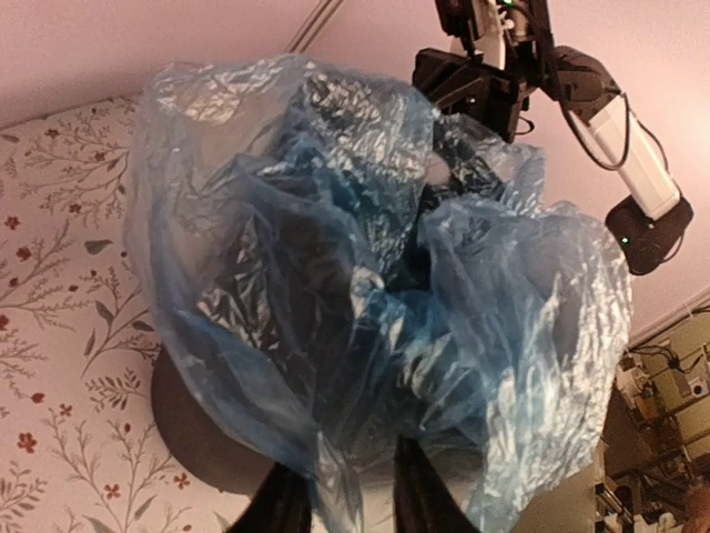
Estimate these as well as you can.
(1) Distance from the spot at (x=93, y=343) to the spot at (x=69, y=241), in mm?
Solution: The spot at (x=93, y=343) lies at a distance from the spot at (x=69, y=241) of about 112 mm.
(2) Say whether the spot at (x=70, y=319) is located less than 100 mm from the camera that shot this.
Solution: No.
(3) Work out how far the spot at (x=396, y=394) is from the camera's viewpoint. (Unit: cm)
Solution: Seen from the camera, the spot at (x=396, y=394) lies at a depth of 8.3 cm.
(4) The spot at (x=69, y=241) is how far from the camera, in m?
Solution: In camera coordinates, the spot at (x=69, y=241) has a depth of 0.308 m.
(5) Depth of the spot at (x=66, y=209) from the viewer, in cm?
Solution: In camera coordinates, the spot at (x=66, y=209) has a depth of 32.1 cm.
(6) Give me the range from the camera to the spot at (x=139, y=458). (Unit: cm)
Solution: The spot at (x=139, y=458) sits 25.2 cm from the camera.
